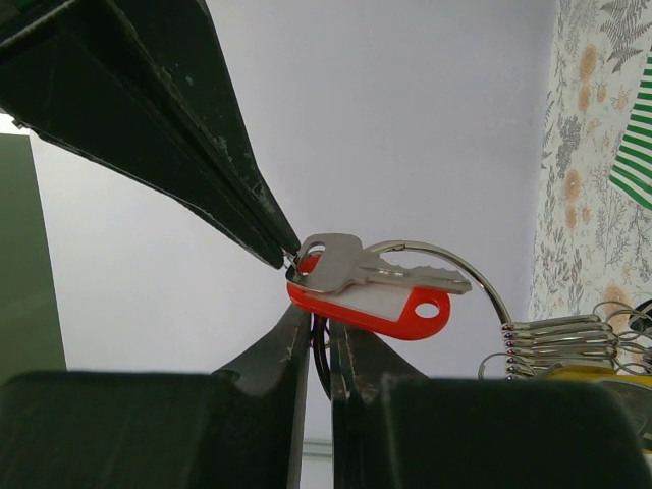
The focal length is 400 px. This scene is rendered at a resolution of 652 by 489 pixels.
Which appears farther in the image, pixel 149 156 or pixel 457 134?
pixel 457 134

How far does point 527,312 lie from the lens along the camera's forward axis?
26.80 inches

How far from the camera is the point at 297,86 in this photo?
65.8cm

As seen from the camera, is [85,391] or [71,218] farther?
[71,218]

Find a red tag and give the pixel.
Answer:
(377, 306)

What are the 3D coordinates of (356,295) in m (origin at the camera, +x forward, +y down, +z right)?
(0.116, 0.013, 0.008)

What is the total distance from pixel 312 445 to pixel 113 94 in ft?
2.811

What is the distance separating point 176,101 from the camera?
0.312ft

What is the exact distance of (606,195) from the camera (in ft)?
1.423

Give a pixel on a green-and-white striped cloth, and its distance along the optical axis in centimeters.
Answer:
(637, 153), 35.6 centimeters

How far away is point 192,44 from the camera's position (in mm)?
94

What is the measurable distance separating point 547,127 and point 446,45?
0.661ft

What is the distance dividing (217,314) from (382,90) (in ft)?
1.680

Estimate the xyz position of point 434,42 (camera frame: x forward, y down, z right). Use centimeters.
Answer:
(62.0, -32.8, 16.7)

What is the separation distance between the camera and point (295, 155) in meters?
0.688

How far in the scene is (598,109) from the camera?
0.449 metres

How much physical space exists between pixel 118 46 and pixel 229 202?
0.143 feet

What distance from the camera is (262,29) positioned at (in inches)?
25.31

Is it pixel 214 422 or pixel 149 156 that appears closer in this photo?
pixel 214 422
